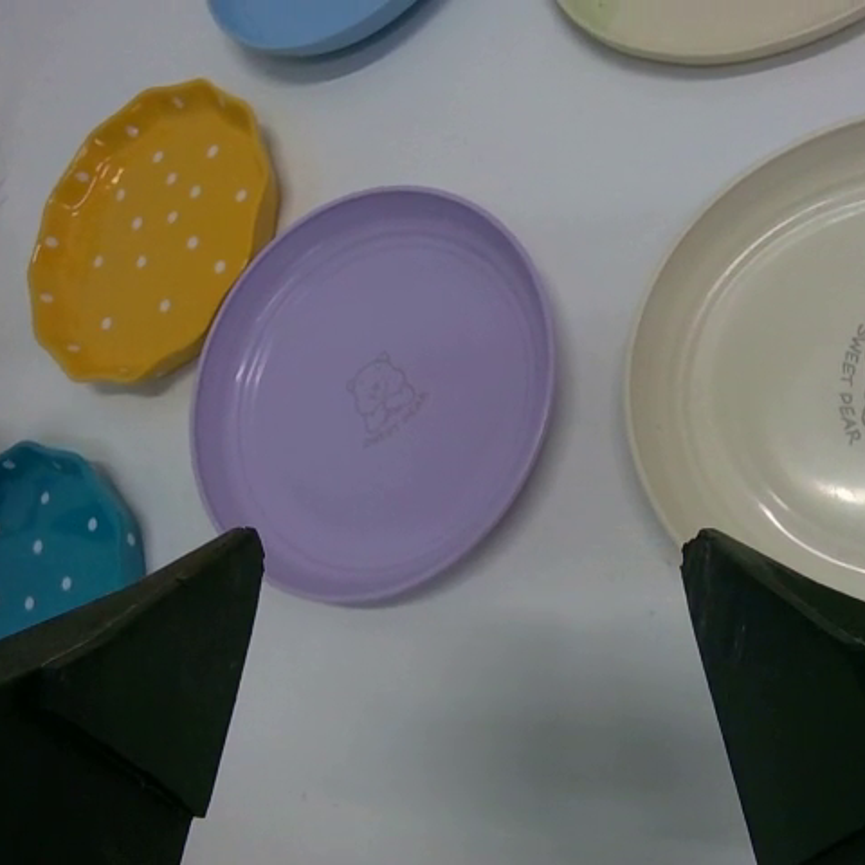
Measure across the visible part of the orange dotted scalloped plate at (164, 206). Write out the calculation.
Actual size ≈ 19.1 cm
Edges: (63, 368), (235, 97)
Apparent size = √((235 − 63)² + (368 − 97)²) = 321 px
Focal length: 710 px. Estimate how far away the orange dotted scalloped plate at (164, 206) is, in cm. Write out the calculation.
Distance from the camera = focal length × actual size / apparent size = 710 × 19.1 / 321 = 42.2 cm
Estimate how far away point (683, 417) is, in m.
0.277
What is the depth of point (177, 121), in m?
0.447
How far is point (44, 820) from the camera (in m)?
0.075
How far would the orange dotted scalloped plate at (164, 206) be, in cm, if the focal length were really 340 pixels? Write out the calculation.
Distance from the camera = focal length × actual size / apparent size = 340 × 19.1 / 321 = 20.2 cm
